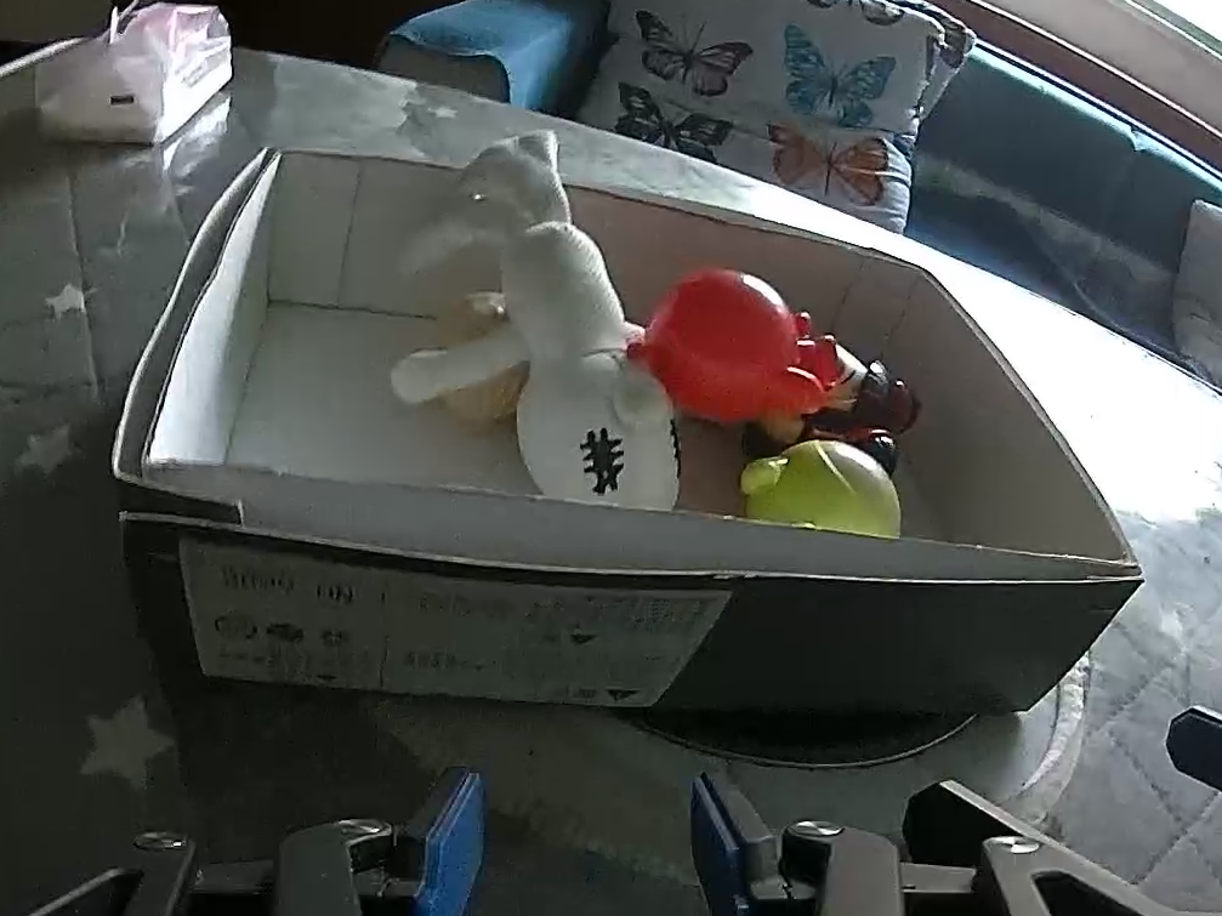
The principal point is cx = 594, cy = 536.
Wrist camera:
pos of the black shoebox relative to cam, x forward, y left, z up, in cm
(19.6, 2.8, -0.9)
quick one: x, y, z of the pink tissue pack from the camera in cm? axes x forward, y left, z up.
(40.5, 25.3, 27.7)
